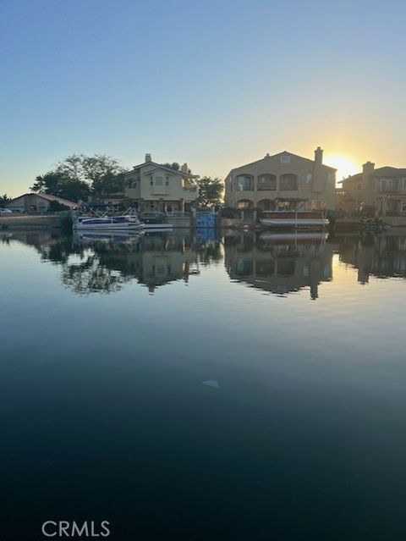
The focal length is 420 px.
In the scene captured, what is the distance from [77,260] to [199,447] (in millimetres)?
22477

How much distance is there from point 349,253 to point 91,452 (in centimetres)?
2830

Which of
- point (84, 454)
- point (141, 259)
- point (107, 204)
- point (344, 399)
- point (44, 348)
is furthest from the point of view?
point (107, 204)

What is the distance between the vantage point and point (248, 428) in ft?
20.3

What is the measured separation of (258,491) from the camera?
4.88 meters

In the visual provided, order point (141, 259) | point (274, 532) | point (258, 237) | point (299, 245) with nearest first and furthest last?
point (274, 532), point (141, 259), point (299, 245), point (258, 237)

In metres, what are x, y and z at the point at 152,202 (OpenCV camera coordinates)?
(-7.81, -10.50, 65.81)

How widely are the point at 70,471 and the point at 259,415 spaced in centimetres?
285

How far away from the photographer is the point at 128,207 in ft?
216

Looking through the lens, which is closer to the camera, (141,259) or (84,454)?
(84,454)

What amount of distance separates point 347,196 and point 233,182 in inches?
926

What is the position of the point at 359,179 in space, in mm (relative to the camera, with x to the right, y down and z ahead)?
(27014, -15813, 73438)

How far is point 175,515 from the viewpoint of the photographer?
4.50 m

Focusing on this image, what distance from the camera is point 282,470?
5250mm

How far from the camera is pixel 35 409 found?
672 centimetres

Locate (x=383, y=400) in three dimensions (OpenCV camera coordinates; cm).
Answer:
(300, 216, 704)

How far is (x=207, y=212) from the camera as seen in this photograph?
66.8 meters

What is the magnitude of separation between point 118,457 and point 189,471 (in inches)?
37.5

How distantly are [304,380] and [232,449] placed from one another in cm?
266

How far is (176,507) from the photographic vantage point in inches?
181

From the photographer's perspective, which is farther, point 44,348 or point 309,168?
point 309,168

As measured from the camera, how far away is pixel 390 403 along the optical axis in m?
6.94
